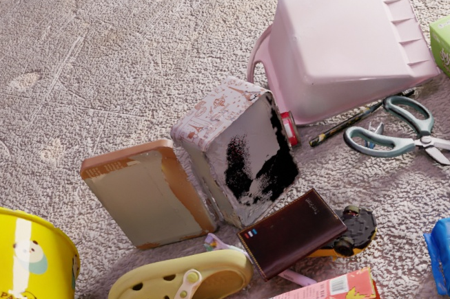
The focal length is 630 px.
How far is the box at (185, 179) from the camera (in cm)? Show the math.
Opposite edges: (107, 213), (280, 113)
Real size: about 27.2 cm
Apparent size = sqrt((280 - 107)^2 + (213 - 113)^2) = 200 px
Depth = focal length * real size / apparent size = 630 * 27.2 / 200 = 85.7 cm
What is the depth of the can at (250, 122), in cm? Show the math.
Opposite edges: (225, 130), (299, 143)
Real size: about 11.6 cm
Apparent size = sqrt((299 - 225)^2 + (143 - 130)^2) = 75 px
Depth = focal length * real size / apparent size = 630 * 11.6 / 75 = 97.4 cm
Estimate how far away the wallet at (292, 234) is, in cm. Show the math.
Opposite edges: (250, 258), (331, 208)
Real size: about 12.1 cm
Apparent size = sqrt((331 - 250)^2 + (258 - 208)^2) = 95 px
Depth = focal length * real size / apparent size = 630 * 12.1 / 95 = 80.2 cm
